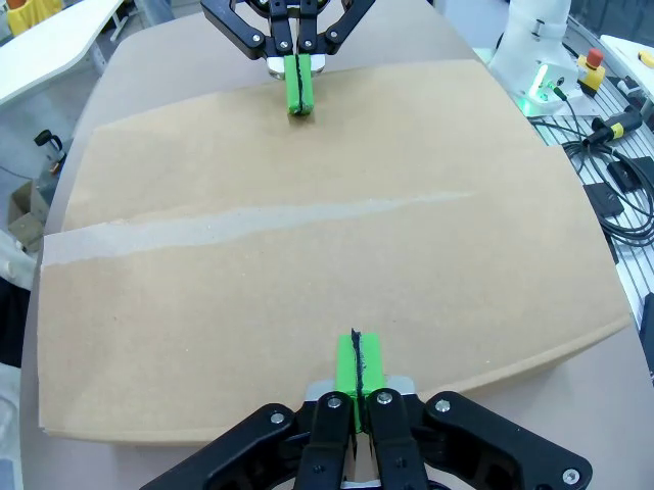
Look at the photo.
Looking at this photo, what's the depth of the point at 460,287? Round it. Reply in plain English. Seen from the camera, the point at 460,287 lies at a depth of 7 in.
Between the point at 413,149 and the point at 422,467, how far is it? Round it. Reply in plain English. Between the point at 422,467 and the point at 413,149, the distance is 8 in.
I want to know how far the point at 132,221 is from the camera. Round it. Reply in plain English. In camera coordinates, the point at 132,221 has a depth of 8 in.
Estimate, in the real 3D scene, the distance from the point at 460,287 to the point at 487,154. Round it. Reply in plain English. Taking depth into account, the point at 460,287 and the point at 487,154 are 4 in apart.
If I'm looking through this camera, how far away is the point at 358,290? Round it. Reply in plain English. From the lens, the point at 358,290 is about 7 in away.
What distance is the point at 487,154 from the camera at? Round it. Reply in plain English. The z-distance from the camera to the point at 487,154 is 8 in.
As seen in the photo, which lies farther from the camera: the point at 413,149 or the point at 10,221? Reply in plain English. Between the point at 413,149 and the point at 10,221, the more distant from the lens is the point at 10,221.
How much distance separates the camera from the point at 422,467? Round it. Reply in plain English. The point at 422,467 sits 3 in from the camera.
